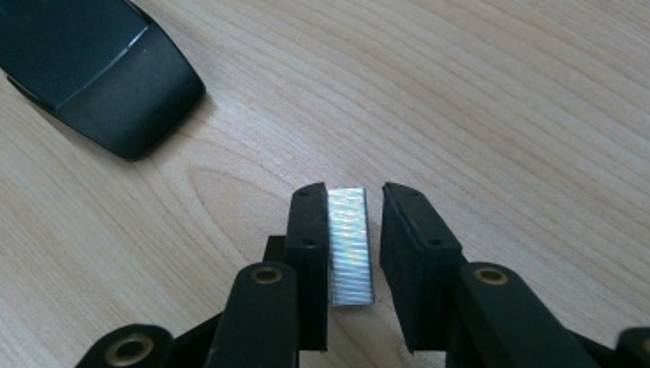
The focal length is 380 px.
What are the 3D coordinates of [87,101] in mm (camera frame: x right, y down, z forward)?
(-80, -28, 128)

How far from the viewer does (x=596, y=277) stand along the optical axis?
0.121m

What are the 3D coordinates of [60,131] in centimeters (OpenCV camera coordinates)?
(-9.9, -2.0, 14.2)

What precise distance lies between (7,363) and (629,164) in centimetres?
21.5

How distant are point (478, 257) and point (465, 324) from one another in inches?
2.58

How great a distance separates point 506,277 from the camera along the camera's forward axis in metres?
0.067

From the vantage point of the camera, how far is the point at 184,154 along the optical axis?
138mm

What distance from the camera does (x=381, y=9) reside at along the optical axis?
0.155 meters

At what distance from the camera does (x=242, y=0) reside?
15.8 centimetres

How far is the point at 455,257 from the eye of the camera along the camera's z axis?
0.073 m

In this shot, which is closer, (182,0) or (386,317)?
(386,317)

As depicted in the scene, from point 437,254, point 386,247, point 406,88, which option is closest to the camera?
point 437,254

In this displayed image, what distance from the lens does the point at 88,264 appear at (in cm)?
12.7

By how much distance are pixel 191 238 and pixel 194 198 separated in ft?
0.047

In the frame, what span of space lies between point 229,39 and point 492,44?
0.103 m

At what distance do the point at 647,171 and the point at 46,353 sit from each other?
0.679 feet

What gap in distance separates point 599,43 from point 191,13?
162 millimetres

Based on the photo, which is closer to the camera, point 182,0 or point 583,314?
point 583,314

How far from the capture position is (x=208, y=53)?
5.94 inches

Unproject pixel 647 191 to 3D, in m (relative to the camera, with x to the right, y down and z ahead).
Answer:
(0.109, 0.002, 0.129)

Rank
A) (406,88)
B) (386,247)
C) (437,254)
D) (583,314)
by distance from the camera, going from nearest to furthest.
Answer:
(437,254), (386,247), (583,314), (406,88)

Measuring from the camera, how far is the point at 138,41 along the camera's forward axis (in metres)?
0.134
